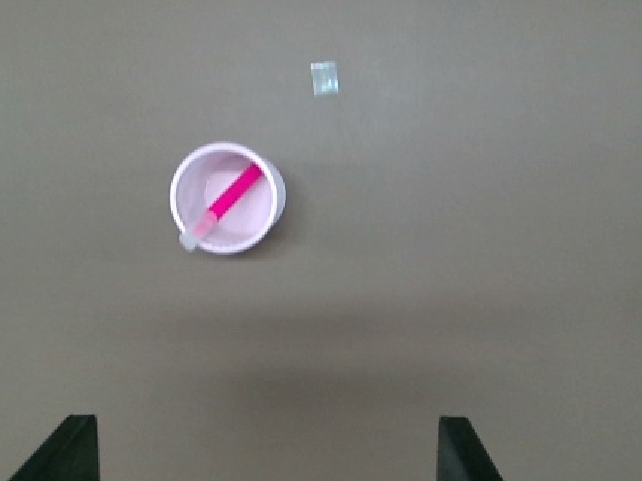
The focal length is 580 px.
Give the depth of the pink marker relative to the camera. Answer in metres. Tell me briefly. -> 0.490 m or so.
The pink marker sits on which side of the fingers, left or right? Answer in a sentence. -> It's left for the pink marker.
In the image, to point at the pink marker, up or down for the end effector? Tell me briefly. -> Looks like up.
